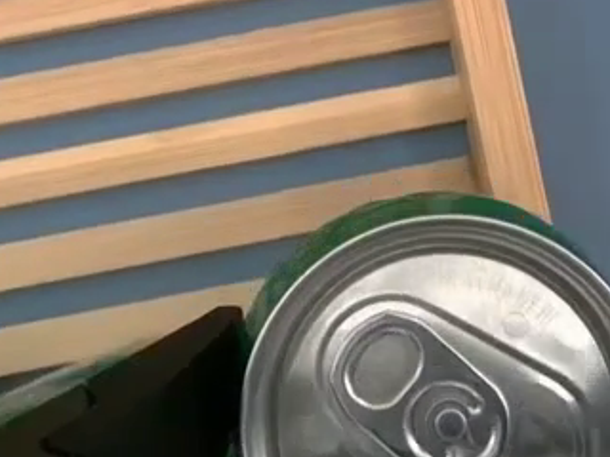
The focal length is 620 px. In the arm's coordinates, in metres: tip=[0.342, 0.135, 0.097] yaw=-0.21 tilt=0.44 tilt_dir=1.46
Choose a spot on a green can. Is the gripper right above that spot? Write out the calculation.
Green can: at (447, 397)
Spot straight below the gripper: (434, 335)
Gap right in the picture ≈ 0.002 m
Gap up in the picture ≈ -0.008 m
Picture right, in the arm's axes = (cos(yaw), sin(yaw)) = (cos(-0.21), sin(-0.21)) = (0.978, -0.208)
Picture up, in the arm's axes = (-sin(yaw), cos(yaw)) = (0.208, 0.978)
Move = gap right × picture right + gap up × picture up = 0.002 × (0.978, -0.208) + (-0.008) × (0.208, 0.978) = (0.000, -0.008) m
New position = tip + move = (0.342, 0.135) + (0.000, -0.008) = (0.342, 0.127) m
Distance to move = √(0.000² + (-0.008)²) = 0.008 m
Lined up (within 0.02 m)? 0.008 < 0.02, so yes
